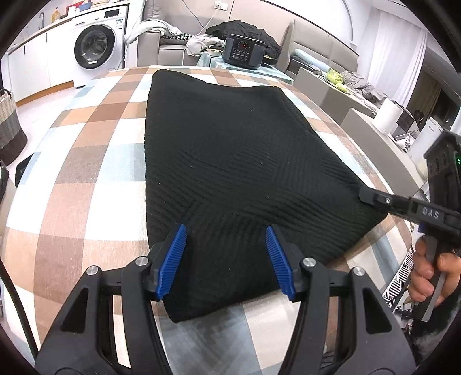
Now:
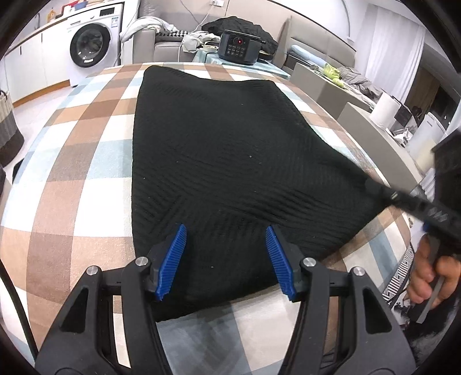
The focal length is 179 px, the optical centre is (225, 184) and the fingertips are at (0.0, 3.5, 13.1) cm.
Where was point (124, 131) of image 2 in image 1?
[134, 134]
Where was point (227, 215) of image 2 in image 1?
[240, 221]
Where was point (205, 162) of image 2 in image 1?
[219, 169]
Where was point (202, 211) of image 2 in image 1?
[217, 216]
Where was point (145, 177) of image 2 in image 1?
[159, 181]
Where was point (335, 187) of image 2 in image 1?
[341, 194]
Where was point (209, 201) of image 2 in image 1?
[224, 207]
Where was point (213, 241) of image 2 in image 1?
[223, 245]
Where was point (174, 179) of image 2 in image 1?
[189, 184]
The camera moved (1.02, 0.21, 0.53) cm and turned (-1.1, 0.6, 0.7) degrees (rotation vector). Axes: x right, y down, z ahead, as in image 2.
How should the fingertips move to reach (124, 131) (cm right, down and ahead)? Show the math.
Same point in image 1: (134, 134)
Lens distortion: too large to triangulate
Estimated depth ≈ 21.1 cm
Right of the camera ≈ -13.9 cm
Down from the camera ≈ -7.4 cm
Offset = (right, down, depth) − fingertips = (-13.9, -7.4, 21.1) − (0.0, 3.5, 13.1) = (-13.9, -10.9, 8.0) cm
Between the fingers? no
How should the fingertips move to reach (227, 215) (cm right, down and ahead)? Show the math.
Same point in image 1: (240, 221)
Lens distortion: too large to triangulate
Estimated depth ≈ 14.2 cm
Right of the camera = (x − centre x) × depth / focal length = (227 − 225) × 14.2 / 179 = 0.2 cm
Down from the camera = (y − centre y) × depth / focal length = (215 − 184) × 14.2 / 179 = 2.5 cm
Offset = (right, down, depth) − fingertips = (0.2, 2.5, 14.2) − (0.0, 3.5, 13.1) = (0.2, -1.0, 1.1) cm
Between the fingers? maybe
